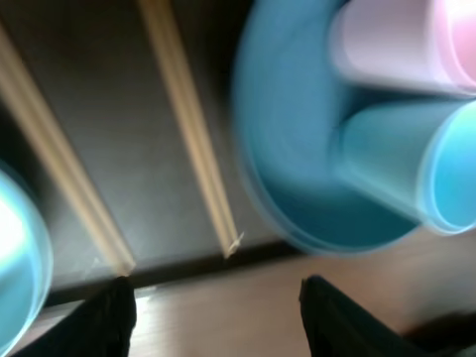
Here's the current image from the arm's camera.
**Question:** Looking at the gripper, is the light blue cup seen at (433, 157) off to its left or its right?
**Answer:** right

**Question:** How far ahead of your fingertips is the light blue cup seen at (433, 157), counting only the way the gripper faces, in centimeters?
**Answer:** Around 7.8 cm to go.

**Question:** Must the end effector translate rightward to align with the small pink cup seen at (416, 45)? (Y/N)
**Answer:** Y

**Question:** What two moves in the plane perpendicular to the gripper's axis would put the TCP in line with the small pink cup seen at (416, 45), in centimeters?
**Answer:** Move the gripper 10.0 cm right and 6.2 cm up.

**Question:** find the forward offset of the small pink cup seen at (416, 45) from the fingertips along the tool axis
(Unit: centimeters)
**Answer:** Something like 9.9 cm.

